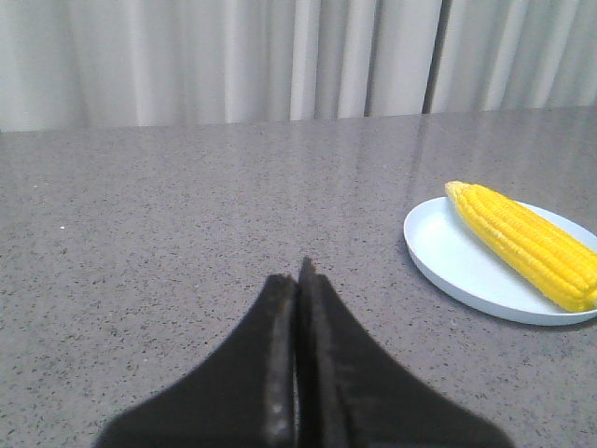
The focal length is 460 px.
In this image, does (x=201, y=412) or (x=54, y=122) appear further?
(x=54, y=122)

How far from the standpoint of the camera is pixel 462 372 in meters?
0.307

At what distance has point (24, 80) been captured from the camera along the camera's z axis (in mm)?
624

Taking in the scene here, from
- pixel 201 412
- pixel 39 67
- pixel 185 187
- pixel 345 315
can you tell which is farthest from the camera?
pixel 39 67

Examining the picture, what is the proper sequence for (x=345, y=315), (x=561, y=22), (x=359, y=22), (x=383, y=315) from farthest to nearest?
(x=561, y=22)
(x=359, y=22)
(x=383, y=315)
(x=345, y=315)

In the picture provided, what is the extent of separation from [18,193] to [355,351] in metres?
0.520

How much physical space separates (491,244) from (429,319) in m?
0.108

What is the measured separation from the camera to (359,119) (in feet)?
2.530

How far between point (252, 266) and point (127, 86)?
40.7cm

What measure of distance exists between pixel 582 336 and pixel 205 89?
578 mm

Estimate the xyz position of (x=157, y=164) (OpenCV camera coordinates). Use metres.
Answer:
(-0.179, -0.049, 0.577)

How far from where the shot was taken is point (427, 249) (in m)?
0.426

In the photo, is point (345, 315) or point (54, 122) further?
point (54, 122)

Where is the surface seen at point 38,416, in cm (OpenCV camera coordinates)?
(-15.0, 12.3, 26.5)

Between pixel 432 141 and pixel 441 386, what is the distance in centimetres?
46.6

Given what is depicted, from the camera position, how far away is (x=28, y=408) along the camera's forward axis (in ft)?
0.885

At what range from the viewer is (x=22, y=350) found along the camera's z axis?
308 mm

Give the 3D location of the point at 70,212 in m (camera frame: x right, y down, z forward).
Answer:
(-0.231, 0.009, 0.466)

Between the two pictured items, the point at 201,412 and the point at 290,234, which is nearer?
the point at 201,412

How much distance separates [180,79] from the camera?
689 millimetres

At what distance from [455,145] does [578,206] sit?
0.201 metres

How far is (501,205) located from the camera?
16.71 inches

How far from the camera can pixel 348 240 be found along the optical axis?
441 millimetres
